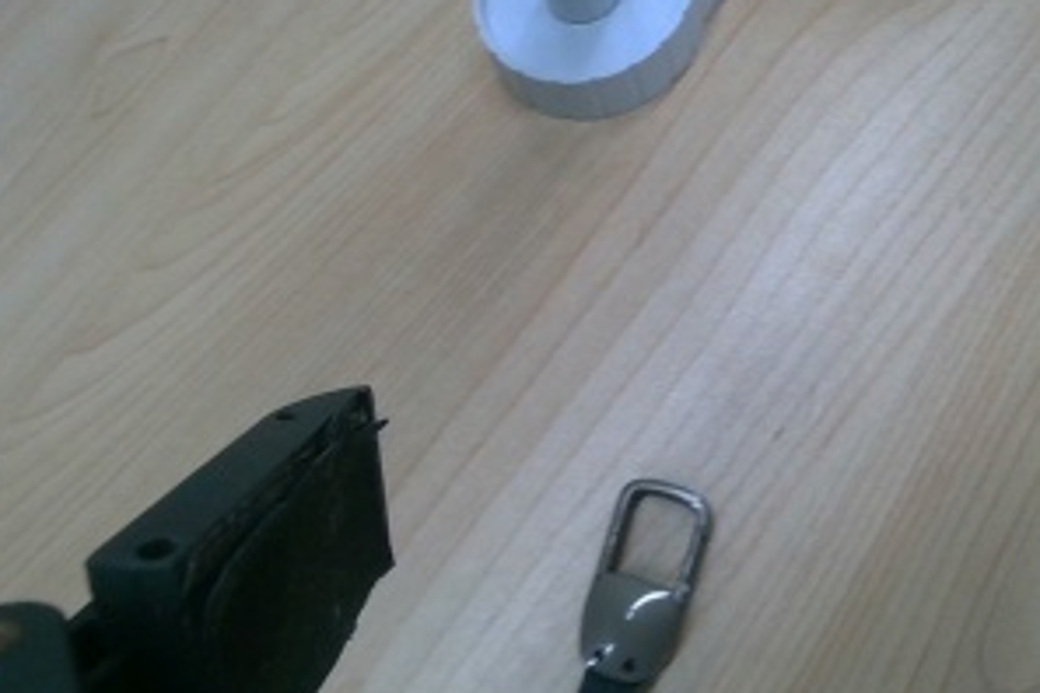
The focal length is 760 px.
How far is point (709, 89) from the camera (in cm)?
19.4
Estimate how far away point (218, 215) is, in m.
0.210
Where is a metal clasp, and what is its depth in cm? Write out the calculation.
Position in the image: (635, 607)
Opposite edges: (616, 676), (673, 485)
Size in pixels = sqrt((673 - 616)**2 + (676 - 485)**2) = 199 px
Physical size ~ 4.2 cm
Distance from the camera = focal length * physical size / size in pixels = 760 * 4.2 / 199 = 16.0 cm
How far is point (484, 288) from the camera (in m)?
0.192
